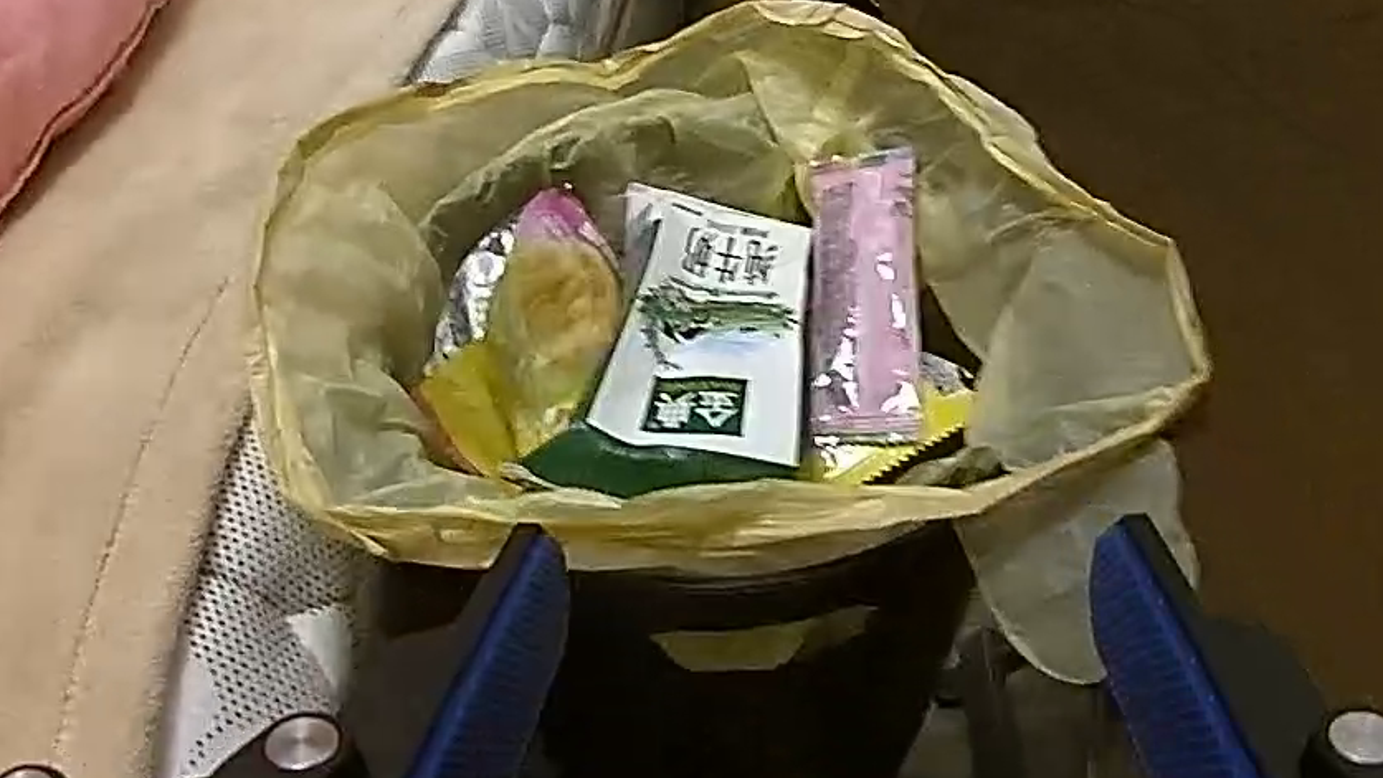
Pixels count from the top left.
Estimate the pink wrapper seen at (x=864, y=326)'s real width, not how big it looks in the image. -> 34 millimeters
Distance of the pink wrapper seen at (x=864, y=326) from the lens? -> 314 millimeters
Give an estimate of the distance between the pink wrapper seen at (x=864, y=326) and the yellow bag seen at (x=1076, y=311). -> 68 millimeters
